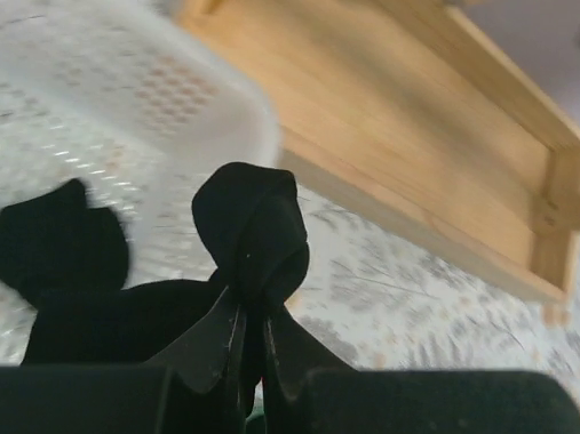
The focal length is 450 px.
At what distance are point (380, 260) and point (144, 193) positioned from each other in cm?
25.9

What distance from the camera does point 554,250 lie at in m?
0.614

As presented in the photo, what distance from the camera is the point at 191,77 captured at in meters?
0.276

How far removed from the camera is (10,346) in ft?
0.928

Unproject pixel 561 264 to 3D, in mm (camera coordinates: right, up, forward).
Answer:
(350, -62, 601)

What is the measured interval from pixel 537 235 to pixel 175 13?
551mm

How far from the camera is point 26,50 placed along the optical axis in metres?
0.288

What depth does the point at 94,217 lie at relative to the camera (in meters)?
0.309

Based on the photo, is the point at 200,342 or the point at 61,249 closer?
the point at 200,342

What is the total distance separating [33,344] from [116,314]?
52 mm

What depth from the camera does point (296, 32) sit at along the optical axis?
0.430 meters

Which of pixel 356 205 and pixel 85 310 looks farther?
pixel 356 205

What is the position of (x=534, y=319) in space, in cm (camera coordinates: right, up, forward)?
(33.9, -14.3, 63.9)

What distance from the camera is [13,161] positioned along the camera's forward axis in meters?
0.292

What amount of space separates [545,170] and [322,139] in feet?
1.303

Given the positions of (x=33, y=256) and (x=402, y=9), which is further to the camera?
(x=402, y=9)

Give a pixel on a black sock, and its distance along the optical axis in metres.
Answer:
[248,227], 0.126 metres

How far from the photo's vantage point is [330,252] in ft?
1.460
